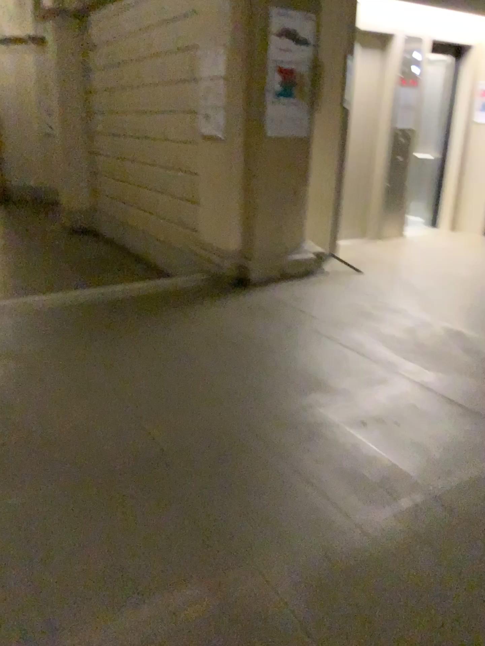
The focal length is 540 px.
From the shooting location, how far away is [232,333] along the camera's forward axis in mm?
3535

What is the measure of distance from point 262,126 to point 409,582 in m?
3.56

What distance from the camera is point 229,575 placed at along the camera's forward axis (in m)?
1.64

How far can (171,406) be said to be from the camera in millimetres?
2602

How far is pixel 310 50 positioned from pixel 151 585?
417cm

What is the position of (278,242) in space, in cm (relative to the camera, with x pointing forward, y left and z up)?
(473, -32, 64)

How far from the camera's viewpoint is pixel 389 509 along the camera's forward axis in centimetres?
194

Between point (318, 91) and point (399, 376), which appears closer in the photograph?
point (399, 376)

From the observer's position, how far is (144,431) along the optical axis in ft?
7.83

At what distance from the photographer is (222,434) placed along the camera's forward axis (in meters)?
2.39

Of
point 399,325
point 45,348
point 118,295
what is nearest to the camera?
point 45,348

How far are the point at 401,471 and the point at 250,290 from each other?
2529 mm

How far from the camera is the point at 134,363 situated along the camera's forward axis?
3.05 m

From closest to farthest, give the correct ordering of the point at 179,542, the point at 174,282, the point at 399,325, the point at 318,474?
the point at 179,542 → the point at 318,474 → the point at 399,325 → the point at 174,282

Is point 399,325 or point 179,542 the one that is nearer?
point 179,542

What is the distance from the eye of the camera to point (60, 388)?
9.04 feet

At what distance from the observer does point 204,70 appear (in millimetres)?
4469

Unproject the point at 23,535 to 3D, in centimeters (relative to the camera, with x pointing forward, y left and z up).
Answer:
(179, 72, -72)

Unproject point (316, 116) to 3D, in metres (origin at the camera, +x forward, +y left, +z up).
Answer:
(4.80, -0.66, 1.77)

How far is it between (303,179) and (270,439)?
294 centimetres

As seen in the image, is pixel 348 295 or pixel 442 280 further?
pixel 442 280

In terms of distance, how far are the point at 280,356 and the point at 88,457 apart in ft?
4.47

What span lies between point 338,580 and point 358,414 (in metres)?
1.04
